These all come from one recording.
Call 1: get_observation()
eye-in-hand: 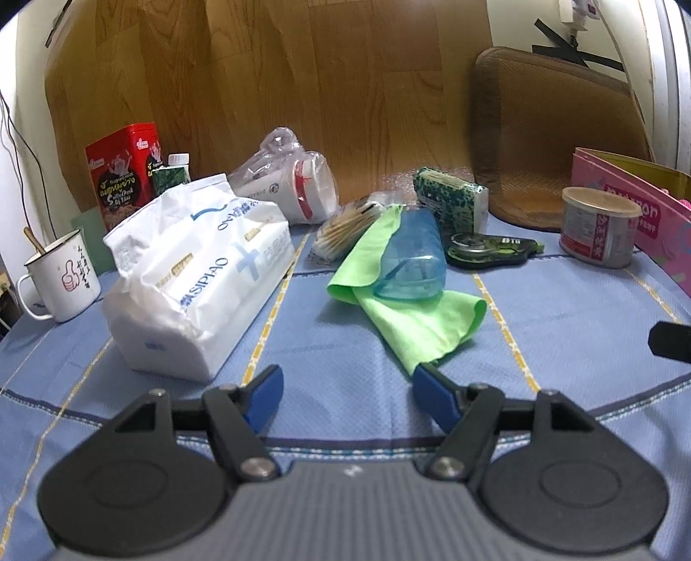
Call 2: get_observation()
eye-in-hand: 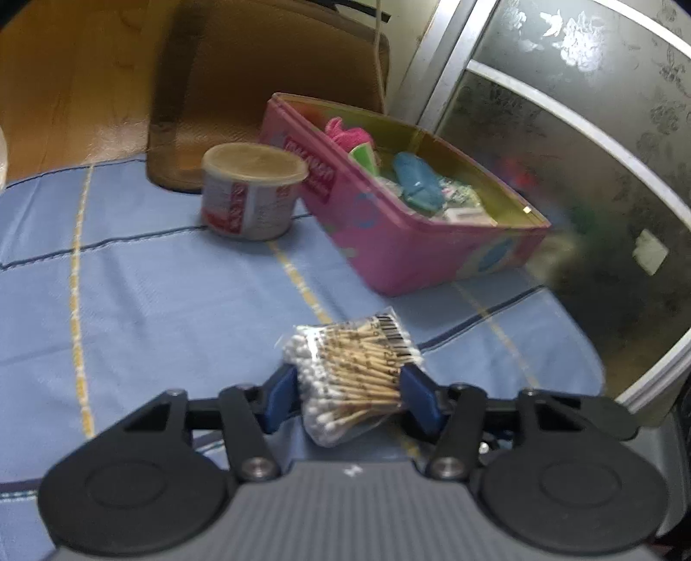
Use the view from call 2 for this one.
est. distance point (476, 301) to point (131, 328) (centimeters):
27.3
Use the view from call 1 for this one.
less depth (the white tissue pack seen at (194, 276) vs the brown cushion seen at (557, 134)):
white tissue pack
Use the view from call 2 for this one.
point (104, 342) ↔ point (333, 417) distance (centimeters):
12.6
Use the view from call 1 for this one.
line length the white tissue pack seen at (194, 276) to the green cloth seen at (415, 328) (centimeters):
13.3
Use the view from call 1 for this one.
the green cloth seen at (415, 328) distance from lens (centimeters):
17.6
